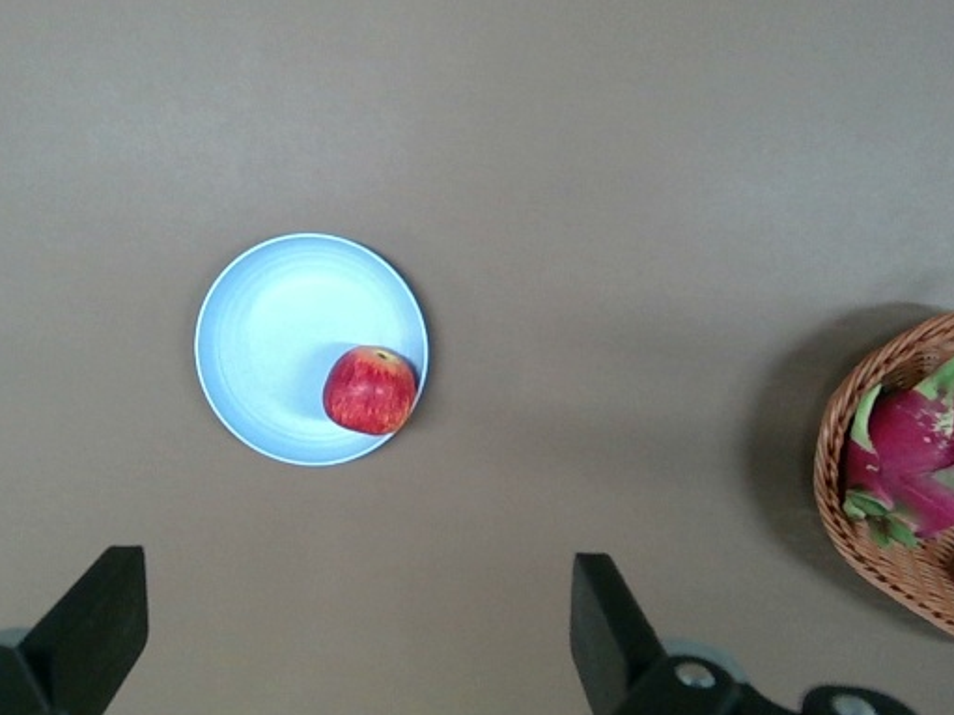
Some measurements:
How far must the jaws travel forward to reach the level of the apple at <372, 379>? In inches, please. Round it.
About 16in.
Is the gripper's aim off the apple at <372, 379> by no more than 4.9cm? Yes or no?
Yes.
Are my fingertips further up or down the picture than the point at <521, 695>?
Up.
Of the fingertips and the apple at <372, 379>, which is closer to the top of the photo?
The apple at <372, 379>.
